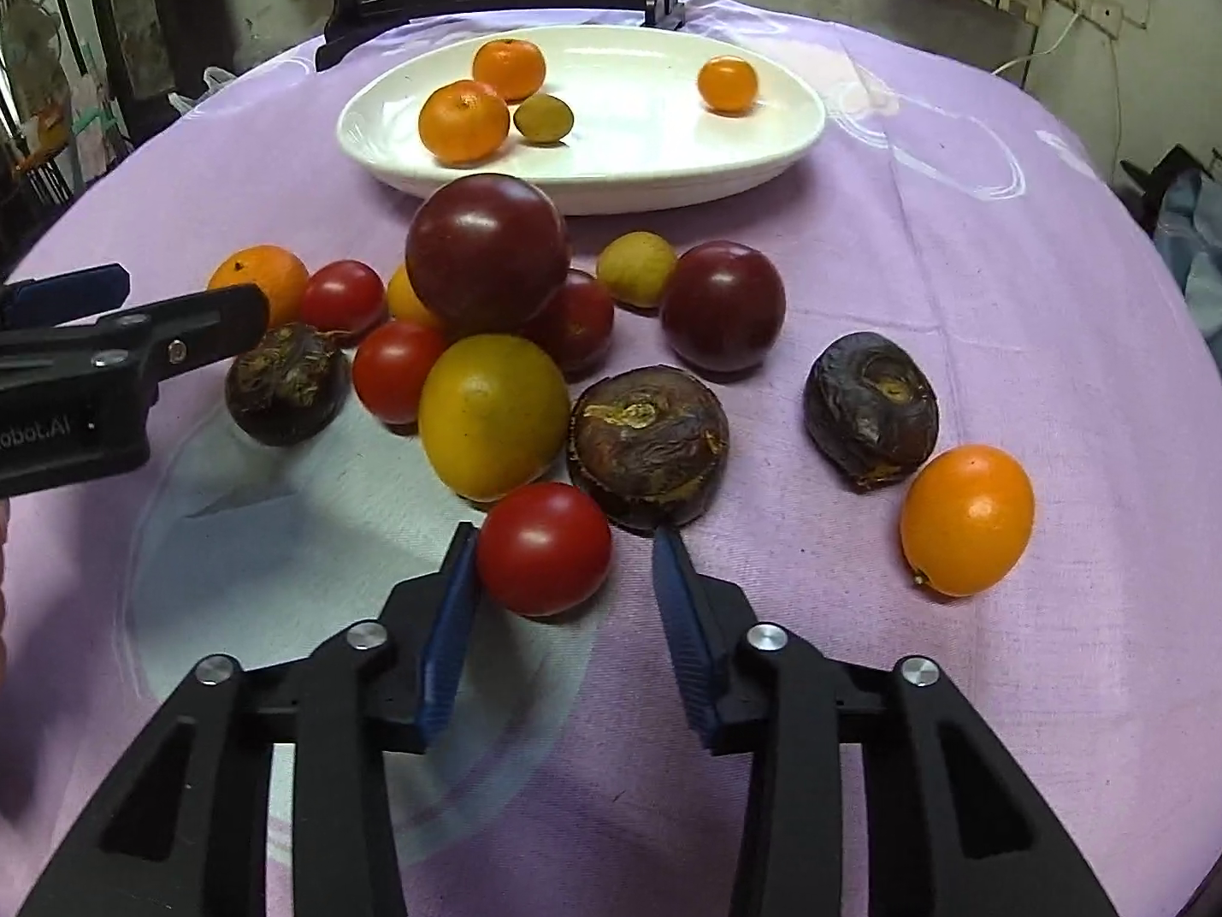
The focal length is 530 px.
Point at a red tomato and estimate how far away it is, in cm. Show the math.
Position in the image: (545, 545)
Opposite edges: (476, 550), (611, 550)
Size in pixels = 611 - 476 = 135 px
Physical size ≈ 2.9 cm
Depth = focal length * physical size / size in pixels = 530 * 2.9 / 135 = 11.4 cm
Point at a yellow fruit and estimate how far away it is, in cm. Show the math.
Position in the image: (497, 402)
Opposite edges: (424, 448), (561, 376)
Size in pixels = sqrt((561 - 424)^2 + (448 - 376)^2) = 155 px
Physical size ≈ 3.7 cm
Depth = focal length * physical size / size in pixels = 530 * 3.7 / 155 = 12.7 cm
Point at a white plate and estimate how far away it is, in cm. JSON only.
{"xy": [644, 147], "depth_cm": 23.6}
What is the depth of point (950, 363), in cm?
15.4
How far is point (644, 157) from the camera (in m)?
0.229
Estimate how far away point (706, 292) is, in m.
0.143
